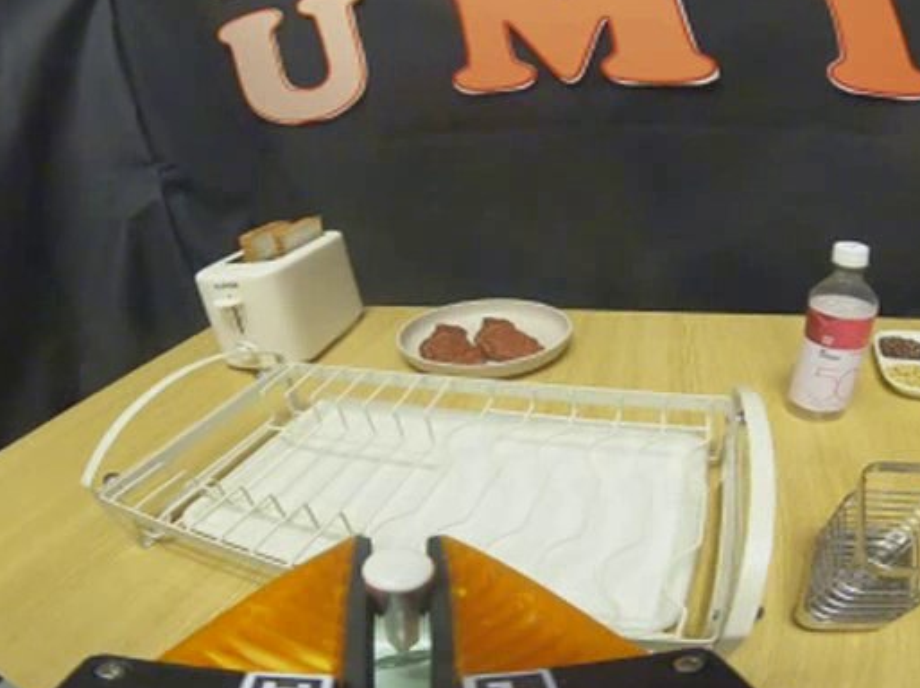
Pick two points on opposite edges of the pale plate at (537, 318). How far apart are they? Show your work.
Actual span ≈ 20.0 cm
Edge pixels: (397, 338), (569, 338)
Apparent span = 569 - 397 = 172 px
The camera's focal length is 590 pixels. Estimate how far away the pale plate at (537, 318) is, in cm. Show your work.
Depth = focal length × actual span / apparent span = 590 × 20.0 / 172 = 68.6 cm
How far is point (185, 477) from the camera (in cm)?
49.7
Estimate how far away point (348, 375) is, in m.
0.533
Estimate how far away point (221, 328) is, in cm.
66.9
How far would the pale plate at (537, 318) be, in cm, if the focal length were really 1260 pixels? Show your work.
Depth = focal length × actual span / apparent span = 1260 × 20.0 / 172 = 146.5 cm
